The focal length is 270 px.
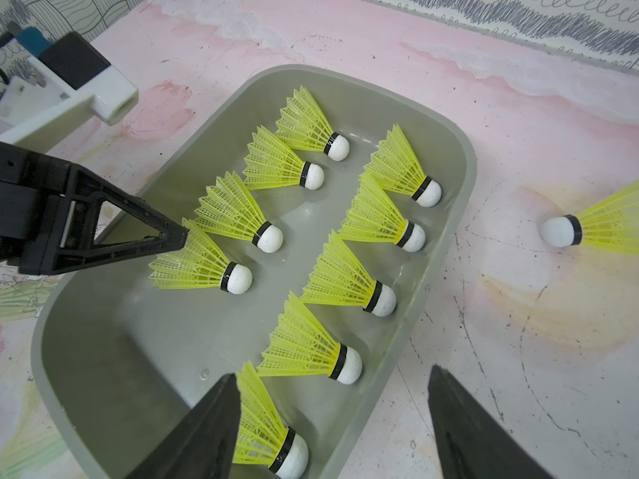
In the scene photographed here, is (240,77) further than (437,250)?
Yes

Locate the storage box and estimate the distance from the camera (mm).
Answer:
(151, 331), 268 mm

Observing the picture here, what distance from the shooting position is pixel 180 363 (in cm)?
25.2

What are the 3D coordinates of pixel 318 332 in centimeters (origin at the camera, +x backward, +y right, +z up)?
(-20.8, -0.1, -6.6)

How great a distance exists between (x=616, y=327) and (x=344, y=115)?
0.311 metres

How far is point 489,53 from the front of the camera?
345 mm

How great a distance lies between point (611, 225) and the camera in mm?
208

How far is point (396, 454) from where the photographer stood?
0.204m

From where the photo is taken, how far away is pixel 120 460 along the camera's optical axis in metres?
0.186

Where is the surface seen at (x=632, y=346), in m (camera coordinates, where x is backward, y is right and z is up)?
(-0.205, 0.252, -0.080)

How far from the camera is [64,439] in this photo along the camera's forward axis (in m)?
0.185

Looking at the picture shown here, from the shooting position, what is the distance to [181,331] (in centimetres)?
26.4

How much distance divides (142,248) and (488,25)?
516mm

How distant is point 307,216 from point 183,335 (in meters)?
0.161

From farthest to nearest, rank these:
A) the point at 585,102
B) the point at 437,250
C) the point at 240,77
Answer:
1. the point at 240,77
2. the point at 585,102
3. the point at 437,250

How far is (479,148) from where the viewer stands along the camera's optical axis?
293 millimetres

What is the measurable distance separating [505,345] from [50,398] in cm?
34.2

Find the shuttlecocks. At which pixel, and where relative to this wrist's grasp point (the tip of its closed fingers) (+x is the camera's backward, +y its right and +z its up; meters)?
[338, 278], offset (-0.116, 0.010, 0.021)

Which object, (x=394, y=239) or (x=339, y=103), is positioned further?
(x=339, y=103)
